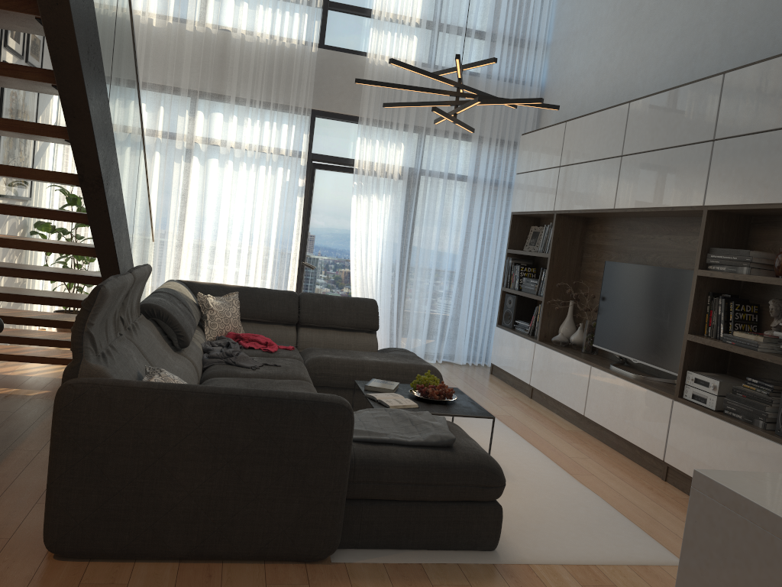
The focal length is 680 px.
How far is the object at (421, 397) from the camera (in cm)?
412.7
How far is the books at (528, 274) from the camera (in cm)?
669.2
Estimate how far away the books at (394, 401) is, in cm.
390.9
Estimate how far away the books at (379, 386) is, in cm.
422.8
